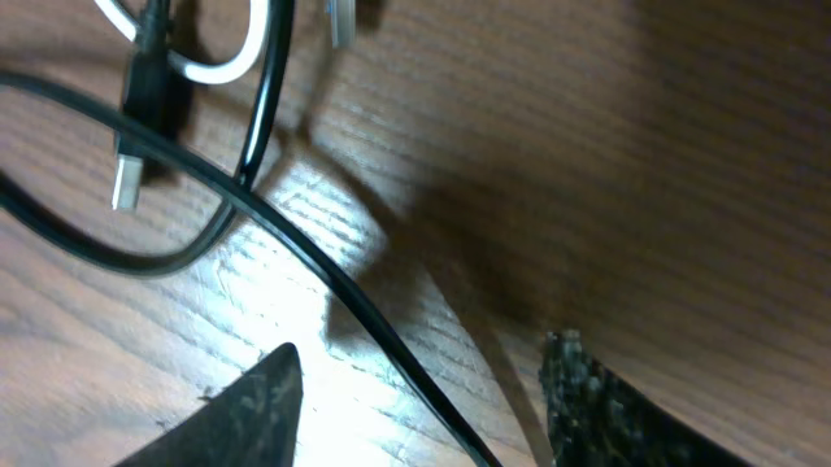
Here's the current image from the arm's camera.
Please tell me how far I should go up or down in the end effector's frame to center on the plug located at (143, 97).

It's 0.060m up.

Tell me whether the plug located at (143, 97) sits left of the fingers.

yes

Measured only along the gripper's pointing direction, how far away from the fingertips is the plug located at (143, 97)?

I'd say 0.024m.

